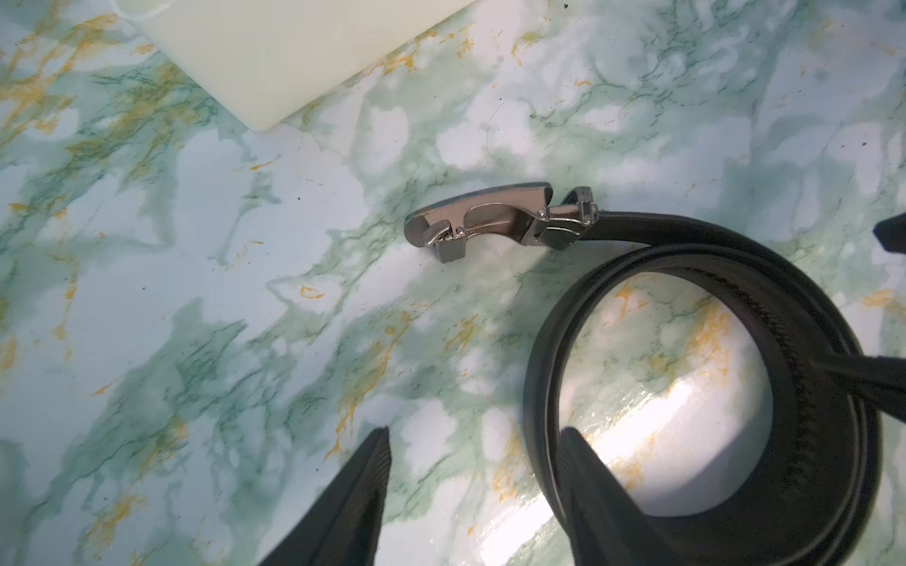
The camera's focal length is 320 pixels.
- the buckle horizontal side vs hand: right
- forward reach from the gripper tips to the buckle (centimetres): 8.1
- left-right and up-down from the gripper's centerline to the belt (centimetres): right 14.4 and down 6.7
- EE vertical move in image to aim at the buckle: up
